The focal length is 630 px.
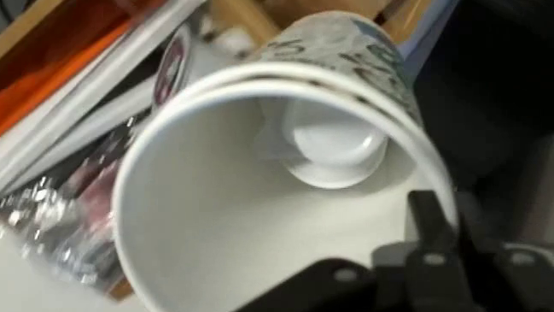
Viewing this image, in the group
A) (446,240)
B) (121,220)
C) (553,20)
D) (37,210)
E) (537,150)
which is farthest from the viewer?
(553,20)

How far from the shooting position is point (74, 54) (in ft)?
1.330

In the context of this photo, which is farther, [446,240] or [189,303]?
[189,303]

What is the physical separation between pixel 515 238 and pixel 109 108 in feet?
0.861

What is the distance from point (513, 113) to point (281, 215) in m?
0.358

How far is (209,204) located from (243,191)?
0.053 feet

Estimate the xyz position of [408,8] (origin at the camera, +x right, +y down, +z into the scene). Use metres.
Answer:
(0.104, -0.116, 0.491)

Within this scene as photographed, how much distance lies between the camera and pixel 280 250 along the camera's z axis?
0.688ft

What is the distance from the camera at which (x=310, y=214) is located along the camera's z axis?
0.218 meters

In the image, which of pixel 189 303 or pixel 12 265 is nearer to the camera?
pixel 189 303

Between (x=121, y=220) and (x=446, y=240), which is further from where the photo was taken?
(x=121, y=220)

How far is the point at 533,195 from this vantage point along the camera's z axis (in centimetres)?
35.4

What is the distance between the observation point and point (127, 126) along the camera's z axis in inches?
16.67

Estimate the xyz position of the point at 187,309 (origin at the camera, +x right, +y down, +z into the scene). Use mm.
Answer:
(-26, 45, 185)

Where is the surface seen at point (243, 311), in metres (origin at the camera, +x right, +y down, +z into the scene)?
(-0.006, 0.027, 0.109)

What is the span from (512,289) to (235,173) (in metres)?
0.117

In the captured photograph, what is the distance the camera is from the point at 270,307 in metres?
0.109

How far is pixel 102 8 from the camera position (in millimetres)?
407

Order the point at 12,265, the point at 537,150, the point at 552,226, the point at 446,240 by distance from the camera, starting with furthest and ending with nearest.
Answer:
the point at 12,265 > the point at 537,150 > the point at 552,226 > the point at 446,240

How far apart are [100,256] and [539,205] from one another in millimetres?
272

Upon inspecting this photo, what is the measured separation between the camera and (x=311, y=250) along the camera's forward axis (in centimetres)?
20.9

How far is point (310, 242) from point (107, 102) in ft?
0.805

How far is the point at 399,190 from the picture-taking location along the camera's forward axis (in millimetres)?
208
